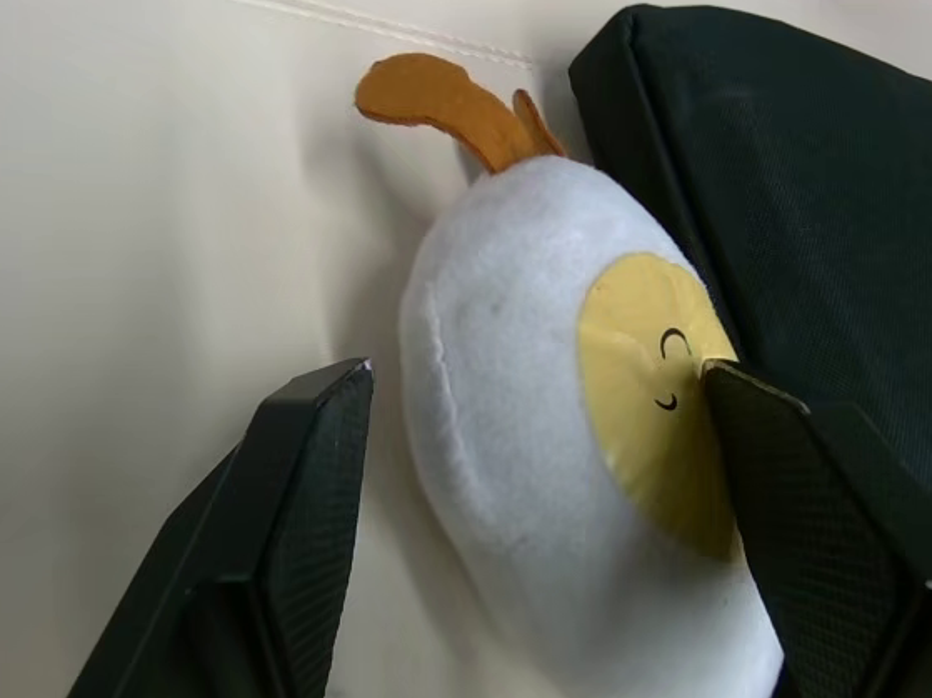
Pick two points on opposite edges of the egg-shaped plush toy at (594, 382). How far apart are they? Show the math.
Real size ≈ 4.8 cm
Edges: (404, 411), (701, 366)
Size in pixels = sqrt((701 - 404)^2 + (411 - 366)^2) = 300 px
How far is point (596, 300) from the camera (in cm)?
10.0
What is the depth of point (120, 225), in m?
0.111
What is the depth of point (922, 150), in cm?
17.6
